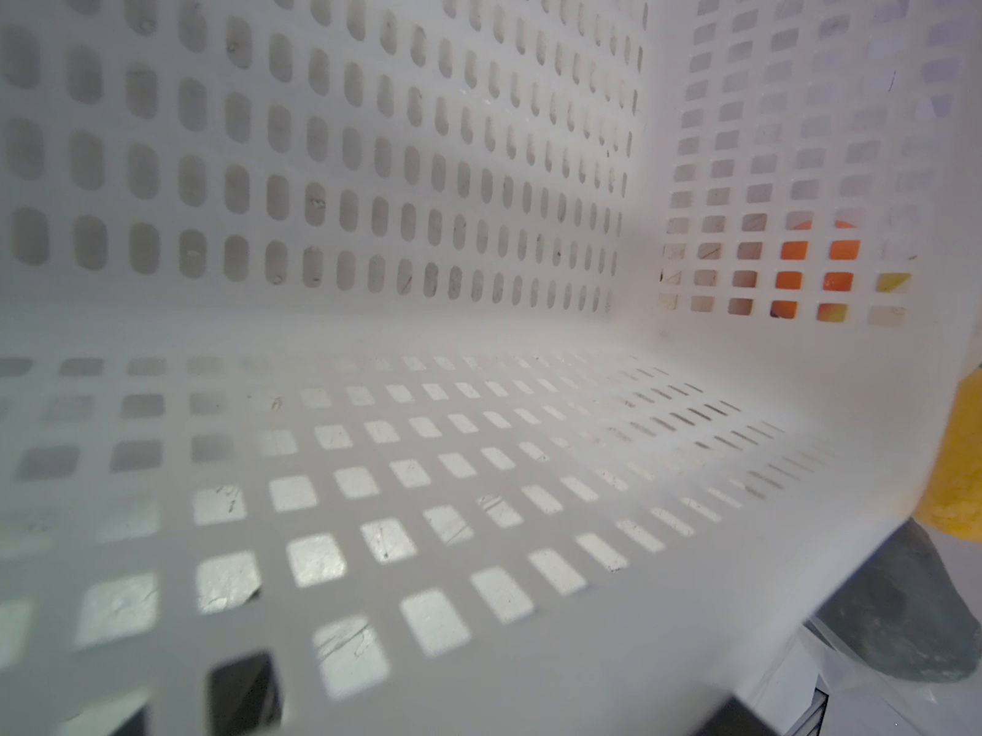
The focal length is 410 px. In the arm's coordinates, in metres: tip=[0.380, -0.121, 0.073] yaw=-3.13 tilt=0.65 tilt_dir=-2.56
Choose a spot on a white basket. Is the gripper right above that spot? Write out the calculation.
White basket: pixel (332, 177)
Where the gripper would land: (363, 509)
Gap right in the picture ≈ -0.008 m
Gap up in the picture ≈ 0.096 m
Picture right, in the arm's axes = (cos(yaw), sin(yaw)) = (cos(-3.13), sin(-3.13)) = (-1.000, -0.012)
Picture up, in the arm's axes = (-sin(yaw), cos(yaw)) = (0.012, -1.000)
Move = gap right × picture right + gap up × picture up = -0.008 × (-1.000, -0.012) + 0.096 × (0.012, -1.000) = (0.009, -0.096) m
New position = tip + move = (0.380, -0.121) + (0.009, -0.096) = (0.389, -0.217) m
Length of the move = √(0.009² + (-0.096)²) = 0.096 m
Lined up (within 0.02 m)? 0.096 ≥ 0.02, so no
